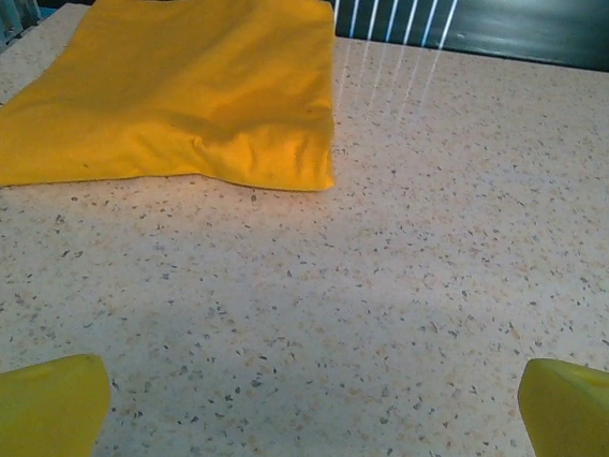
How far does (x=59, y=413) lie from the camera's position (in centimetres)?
7.8

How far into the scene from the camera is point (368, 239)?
0.758 ft

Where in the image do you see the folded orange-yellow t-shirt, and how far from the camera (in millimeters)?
(178, 88), 241 millimeters

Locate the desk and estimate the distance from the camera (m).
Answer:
(414,238), 0.235 m

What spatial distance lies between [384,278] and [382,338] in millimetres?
35

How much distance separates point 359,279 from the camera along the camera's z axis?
21.2 centimetres

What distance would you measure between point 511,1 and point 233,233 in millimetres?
355

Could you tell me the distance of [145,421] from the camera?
0.157m

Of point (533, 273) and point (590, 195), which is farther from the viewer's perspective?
point (590, 195)

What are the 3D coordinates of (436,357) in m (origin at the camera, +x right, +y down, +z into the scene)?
(0.059, 0.058, 0.186)

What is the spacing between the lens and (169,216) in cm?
22.9

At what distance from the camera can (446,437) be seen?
163 millimetres

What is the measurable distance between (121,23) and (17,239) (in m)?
0.215

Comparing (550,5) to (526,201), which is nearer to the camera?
(526,201)

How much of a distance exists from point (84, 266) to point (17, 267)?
0.030 meters

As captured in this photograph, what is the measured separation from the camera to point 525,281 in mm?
221

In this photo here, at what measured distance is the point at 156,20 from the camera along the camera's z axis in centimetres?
33.6

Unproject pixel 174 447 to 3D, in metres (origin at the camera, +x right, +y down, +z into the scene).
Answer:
(-0.048, 0.080, 0.152)

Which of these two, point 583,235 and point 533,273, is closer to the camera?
point 533,273
